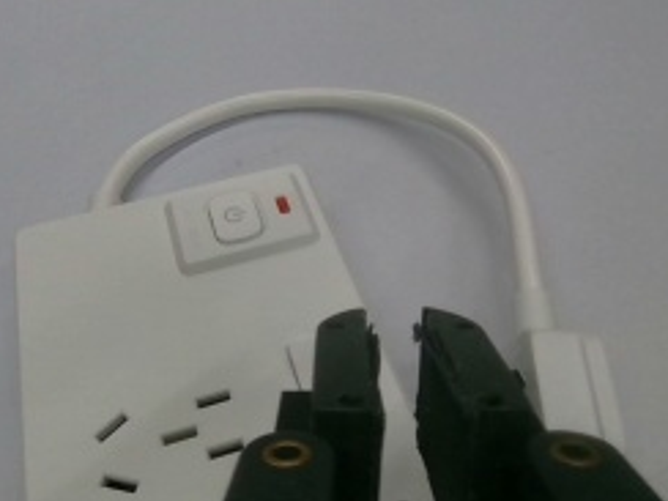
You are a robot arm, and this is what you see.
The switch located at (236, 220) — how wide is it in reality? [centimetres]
1.3 centimetres.
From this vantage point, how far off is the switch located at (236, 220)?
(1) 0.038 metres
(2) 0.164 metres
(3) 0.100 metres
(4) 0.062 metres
(2)
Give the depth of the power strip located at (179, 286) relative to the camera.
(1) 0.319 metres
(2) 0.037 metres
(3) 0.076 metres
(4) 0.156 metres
(4)
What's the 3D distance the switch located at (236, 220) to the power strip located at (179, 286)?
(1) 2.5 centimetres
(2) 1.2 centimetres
(1)
